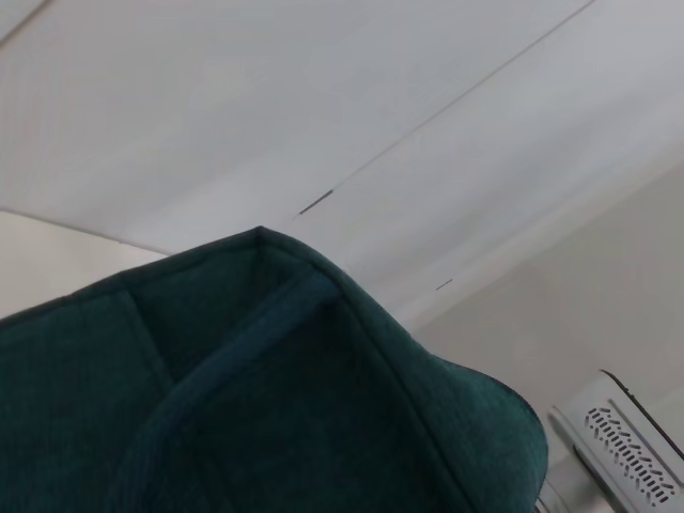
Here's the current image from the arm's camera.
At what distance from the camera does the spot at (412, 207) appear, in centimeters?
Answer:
82.3 centimeters
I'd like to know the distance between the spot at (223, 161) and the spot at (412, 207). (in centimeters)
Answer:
36.1 centimeters
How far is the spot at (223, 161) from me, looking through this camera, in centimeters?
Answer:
51.3 centimeters
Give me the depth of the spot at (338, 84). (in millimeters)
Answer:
498 millimeters
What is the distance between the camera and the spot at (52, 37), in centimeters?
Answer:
33.5 centimeters
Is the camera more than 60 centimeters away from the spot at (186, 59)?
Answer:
nope
